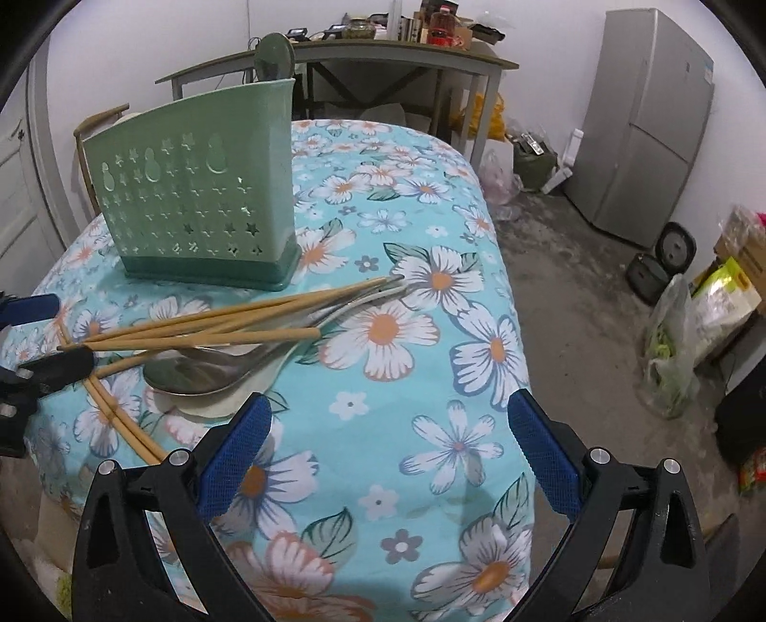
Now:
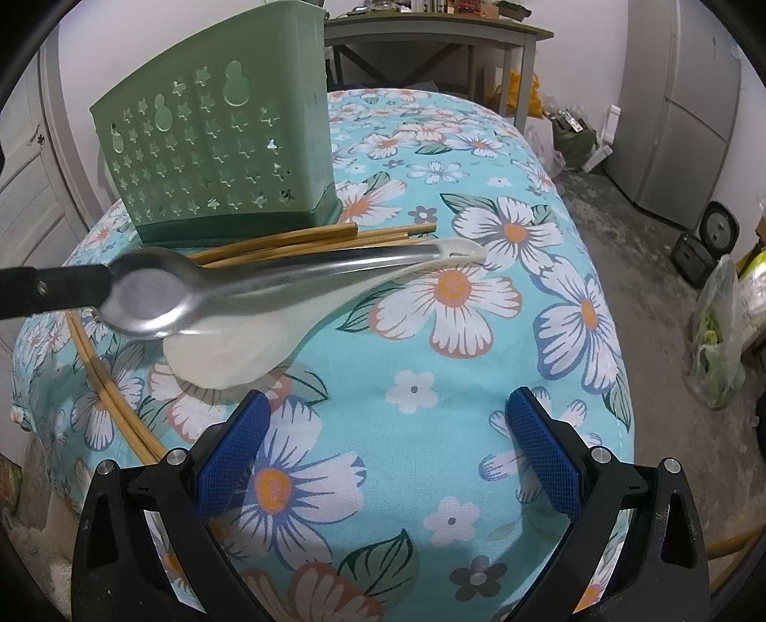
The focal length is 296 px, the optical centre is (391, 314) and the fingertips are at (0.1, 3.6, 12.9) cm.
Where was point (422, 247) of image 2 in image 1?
[362, 295]
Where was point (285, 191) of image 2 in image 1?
[255, 246]
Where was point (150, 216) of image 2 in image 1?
[136, 250]
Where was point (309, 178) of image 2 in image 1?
[275, 233]
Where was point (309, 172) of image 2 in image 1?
[275, 229]
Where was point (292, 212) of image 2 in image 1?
[260, 261]
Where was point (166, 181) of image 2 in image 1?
[153, 224]
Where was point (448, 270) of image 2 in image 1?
[381, 314]
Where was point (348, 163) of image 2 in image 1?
[308, 208]
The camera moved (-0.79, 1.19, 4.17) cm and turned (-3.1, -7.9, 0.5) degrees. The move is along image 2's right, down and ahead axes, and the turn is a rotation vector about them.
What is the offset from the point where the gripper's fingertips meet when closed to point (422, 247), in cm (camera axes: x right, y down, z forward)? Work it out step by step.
In image 1: (362, 295)
Lens distortion: small
Corrected for the turn = (362, 295) rotated by (3.1, 7.9, -0.5) degrees = (403, 279)
Shift in y = 279 - 247 = 32 px
Pixels from centre = 279 - 314 = -35 px
Depth = (focal length · move down - pixels from centre · move ahead) / shift = (296 · 1.19 - (-35) · 4.17) / 32 = (352.24 - (-145.95)) / 32 = 498.19 / 32 = 15.6 cm
Right of the camera ≈ 1.7 cm
Down from the camera ≈ -3.7 cm
Offset = (right, down, depth) - fingertips = (1.7, -3.7, 15.6) - (0.1, 3.6, 12.9) = (1.6, -7.3, 2.7) cm
Between the fingers? no
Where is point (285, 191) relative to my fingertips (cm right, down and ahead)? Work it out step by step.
In image 1: (255, 246)
Lens distortion: too large to triangulate
Estimated depth ≈ 14.4 cm
Right of the camera ≈ -5.8 cm
Down from the camera ≈ -6.7 cm
Offset = (right, down, depth) - fingertips = (-5.8, -6.7, 14.4) - (0.1, 3.6, 12.9) = (-5.9, -10.3, 1.5) cm
Between the fingers? no
